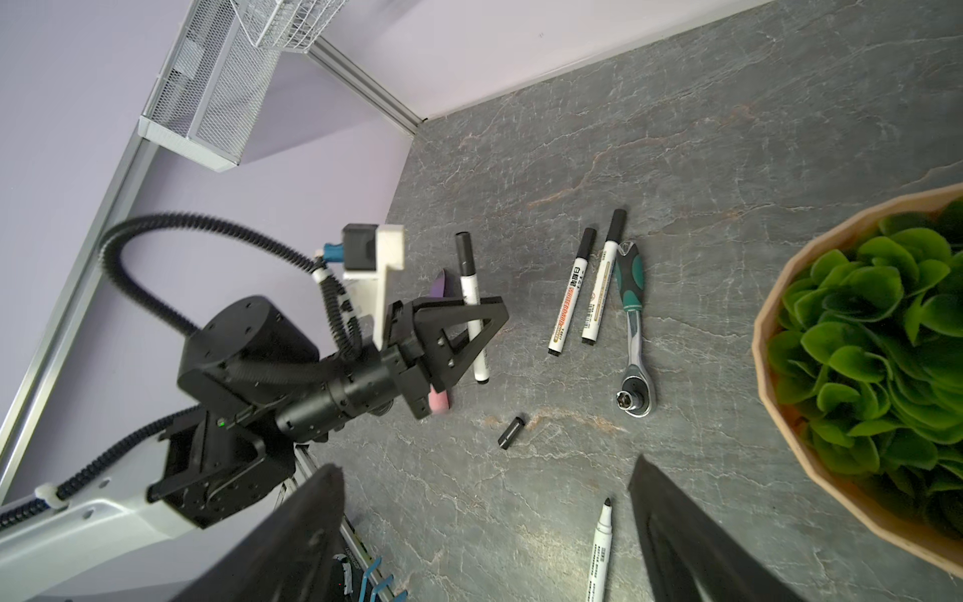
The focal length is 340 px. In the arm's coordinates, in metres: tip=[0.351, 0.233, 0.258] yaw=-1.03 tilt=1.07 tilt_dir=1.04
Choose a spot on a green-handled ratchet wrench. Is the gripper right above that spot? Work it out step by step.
Green-handled ratchet wrench: pixel (637, 394)
Where the gripper would land: (692, 466)
Offset right in the image ≈ -0.025 m
Offset up in the image ≈ 0.051 m
Image right, in the arm's axes = (cos(yaw), sin(yaw)) = (cos(-1.03), sin(-1.03)) = (0.515, -0.857)
Image up, in the arm's axes = (-sin(yaw), cos(yaw)) = (0.857, 0.515)
Move = offset right · image right + offset up · image up = -0.025 · (0.515, -0.857) + 0.051 · (0.857, 0.515) = (0.031, 0.048) m
Target = tip + move = (0.351, 0.233) + (0.031, 0.048) = (0.382, 0.281) m
Distance to move = √(0.031² + 0.048²) = 0.057 m
Lined up (within 0.02 m)? 0.057 ≥ 0.02, so no
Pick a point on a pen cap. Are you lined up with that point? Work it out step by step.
Pen cap: pixel (590, 231)
Where the gripper would land: (692, 466)
Offset right in the image ≈ -0.051 m
Offset up in the image ≈ 0.217 m
Image right, in the arm's axes = (cos(yaw), sin(yaw)) = (cos(-1.03), sin(-1.03)) = (0.515, -0.857)
Image up, in the arm's axes = (-sin(yaw), cos(yaw)) = (0.857, 0.515)
Move = offset right · image right + offset up · image up = -0.051 · (0.515, -0.857) + 0.217 · (0.857, 0.515) = (0.160, 0.155) m
Target = tip + move = (0.351, 0.233) + (0.160, 0.155) = (0.511, 0.388) m
Distance to move = √(0.160² + 0.155²) = 0.223 m
Lined up (within 0.02 m)? 0.223 ≥ 0.02, so no
